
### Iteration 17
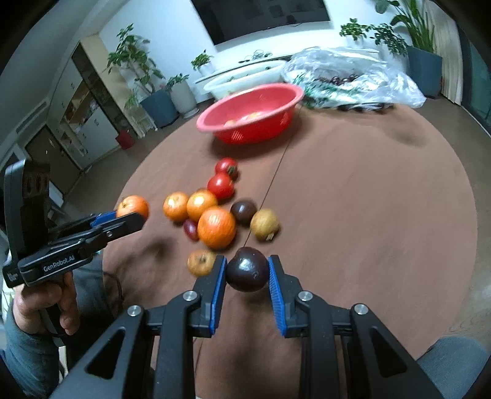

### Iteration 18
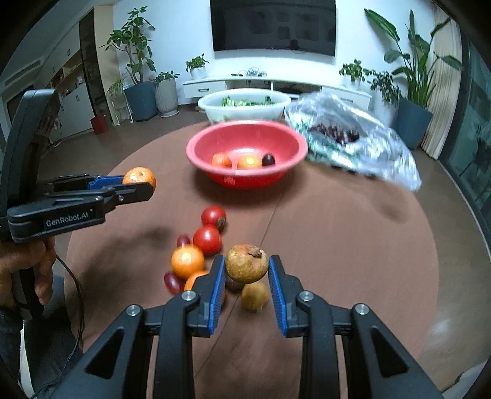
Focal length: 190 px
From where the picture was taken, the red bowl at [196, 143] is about 12 inches away.
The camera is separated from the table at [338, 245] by 9 inches.
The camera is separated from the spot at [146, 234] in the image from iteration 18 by 9 inches.
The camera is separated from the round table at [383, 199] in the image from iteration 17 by 6 inches.
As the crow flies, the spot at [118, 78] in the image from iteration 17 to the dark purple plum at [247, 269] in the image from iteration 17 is 129 inches.
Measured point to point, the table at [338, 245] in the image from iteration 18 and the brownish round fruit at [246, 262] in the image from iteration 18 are 6 inches apart.
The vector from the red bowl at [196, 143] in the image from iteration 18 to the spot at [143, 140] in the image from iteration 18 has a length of 68 inches.
